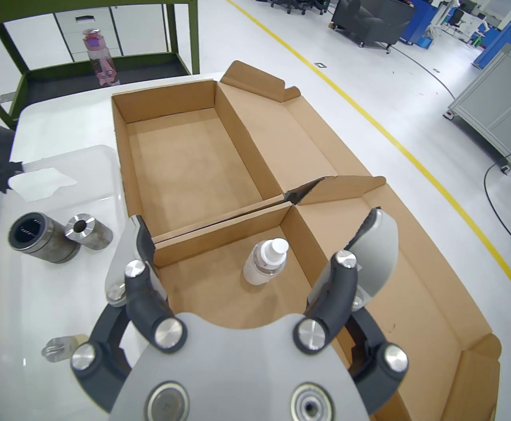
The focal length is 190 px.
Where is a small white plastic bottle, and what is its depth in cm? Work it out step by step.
Pixel: (263, 260)
Edges: (250, 252), (283, 270)
Span in the image = sqrt((283 - 250)^2 + (270 - 252)^2) = 38 px
Physical span ≈ 4.0 cm
Distance = focal length * physical span / span in the image = 190 * 4.0 / 38 = 20.0 cm
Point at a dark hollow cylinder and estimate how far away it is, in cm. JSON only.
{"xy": [40, 237], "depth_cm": 21.7}
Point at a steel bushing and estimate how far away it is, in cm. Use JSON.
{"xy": [88, 233], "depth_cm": 24.5}
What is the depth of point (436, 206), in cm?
125.4
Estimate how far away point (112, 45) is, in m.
1.449
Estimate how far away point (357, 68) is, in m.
2.221
